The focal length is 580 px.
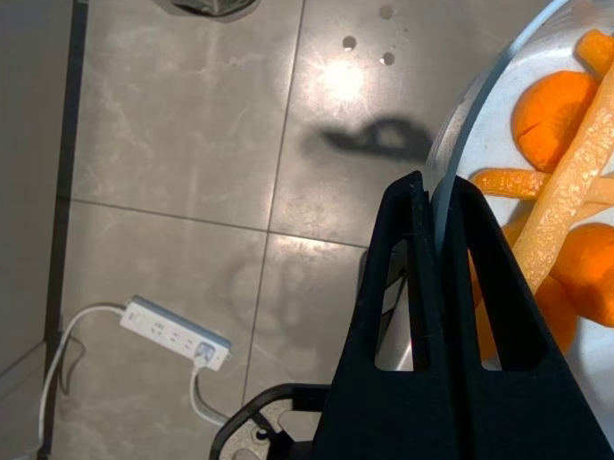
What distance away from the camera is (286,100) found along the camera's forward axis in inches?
42.19

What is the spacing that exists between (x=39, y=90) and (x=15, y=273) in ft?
0.912

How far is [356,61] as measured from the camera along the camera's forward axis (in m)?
1.049

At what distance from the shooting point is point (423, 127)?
1068mm

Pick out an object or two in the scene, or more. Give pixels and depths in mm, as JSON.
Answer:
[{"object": "scraps", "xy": [613, 189], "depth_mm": 138}, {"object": "power strip", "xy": [176, 331], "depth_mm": 1144}]

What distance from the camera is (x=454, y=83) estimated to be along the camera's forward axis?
1.043 m

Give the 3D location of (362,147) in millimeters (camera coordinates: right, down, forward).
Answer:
(106, -155, 1082)

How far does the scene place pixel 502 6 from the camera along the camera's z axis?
1011 mm

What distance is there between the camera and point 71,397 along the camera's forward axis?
4.009 ft

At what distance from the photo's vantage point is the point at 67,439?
4.081 feet

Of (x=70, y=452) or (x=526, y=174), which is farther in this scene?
(x=70, y=452)

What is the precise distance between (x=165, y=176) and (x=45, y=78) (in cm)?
26.2

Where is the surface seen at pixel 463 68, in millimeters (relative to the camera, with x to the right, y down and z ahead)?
(289, -299, 1039)

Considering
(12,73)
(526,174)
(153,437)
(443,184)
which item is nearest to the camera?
(443,184)

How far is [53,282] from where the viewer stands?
116.8 centimetres

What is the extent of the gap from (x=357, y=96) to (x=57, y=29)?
19.38 inches

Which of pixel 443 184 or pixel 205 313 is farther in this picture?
pixel 205 313

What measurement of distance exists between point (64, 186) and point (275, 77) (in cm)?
43.7
